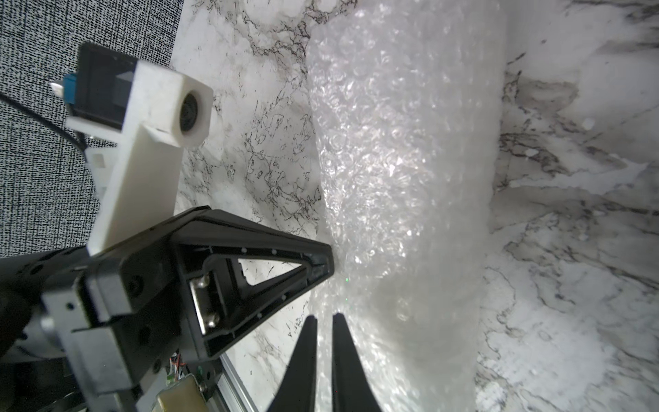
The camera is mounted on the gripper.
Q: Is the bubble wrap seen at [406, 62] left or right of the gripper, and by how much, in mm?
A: 32 millimeters right
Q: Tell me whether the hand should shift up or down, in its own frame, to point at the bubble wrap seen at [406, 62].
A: Up
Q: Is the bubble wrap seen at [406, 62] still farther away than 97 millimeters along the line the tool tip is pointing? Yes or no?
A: No
